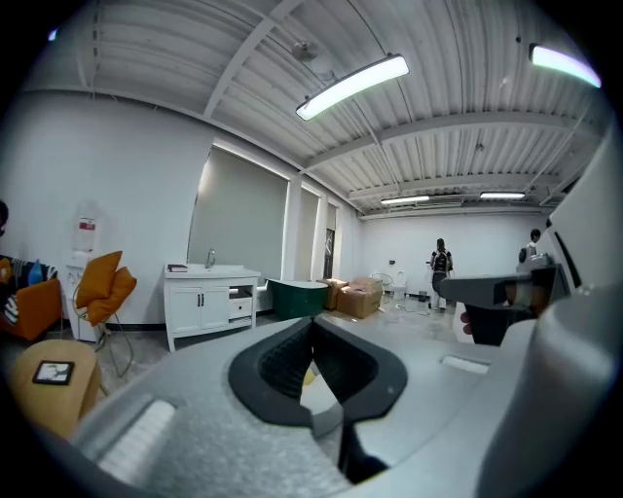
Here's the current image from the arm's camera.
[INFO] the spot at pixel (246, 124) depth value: 162 centimetres
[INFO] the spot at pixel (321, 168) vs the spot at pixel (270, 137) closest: the spot at pixel (270, 137)
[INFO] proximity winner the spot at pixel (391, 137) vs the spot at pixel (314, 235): the spot at pixel (391, 137)
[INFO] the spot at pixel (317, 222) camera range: 330 centimetres
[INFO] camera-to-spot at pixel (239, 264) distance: 203 centimetres
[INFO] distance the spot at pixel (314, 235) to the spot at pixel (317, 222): 32 centimetres
